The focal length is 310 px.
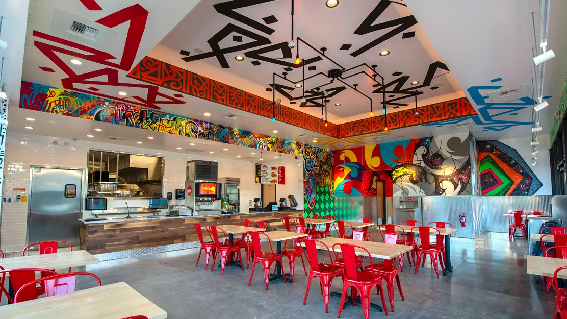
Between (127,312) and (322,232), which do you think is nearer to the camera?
(127,312)

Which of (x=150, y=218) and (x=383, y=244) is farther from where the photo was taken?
(x=150, y=218)

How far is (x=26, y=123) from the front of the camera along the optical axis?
670cm

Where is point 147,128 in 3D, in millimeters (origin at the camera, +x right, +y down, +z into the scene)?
(-3039, -698, 6997)

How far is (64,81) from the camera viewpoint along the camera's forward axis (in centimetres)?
547

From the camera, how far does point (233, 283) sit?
518cm

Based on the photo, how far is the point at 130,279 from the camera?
211 inches

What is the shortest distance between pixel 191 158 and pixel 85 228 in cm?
404

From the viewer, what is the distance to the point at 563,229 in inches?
211

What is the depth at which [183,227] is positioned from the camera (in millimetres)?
8200

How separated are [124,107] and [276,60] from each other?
341cm

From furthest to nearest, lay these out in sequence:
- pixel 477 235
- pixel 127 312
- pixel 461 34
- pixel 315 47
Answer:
1. pixel 477 235
2. pixel 315 47
3. pixel 461 34
4. pixel 127 312

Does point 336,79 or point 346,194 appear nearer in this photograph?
point 336,79

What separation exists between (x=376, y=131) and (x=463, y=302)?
6.21 metres

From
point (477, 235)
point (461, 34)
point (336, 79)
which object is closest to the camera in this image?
point (461, 34)

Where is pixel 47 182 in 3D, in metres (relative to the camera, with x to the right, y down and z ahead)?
(-6.00, 0.58, 8.05)

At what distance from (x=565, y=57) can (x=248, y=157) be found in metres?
8.78

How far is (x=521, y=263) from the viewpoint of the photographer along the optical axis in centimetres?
630

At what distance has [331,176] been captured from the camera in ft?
43.0

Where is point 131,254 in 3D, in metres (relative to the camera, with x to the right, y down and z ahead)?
(-3.48, 2.18, 7.26)

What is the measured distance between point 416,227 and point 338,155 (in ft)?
23.0

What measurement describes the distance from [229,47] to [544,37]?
4.41 metres

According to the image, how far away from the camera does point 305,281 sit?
5.17 metres
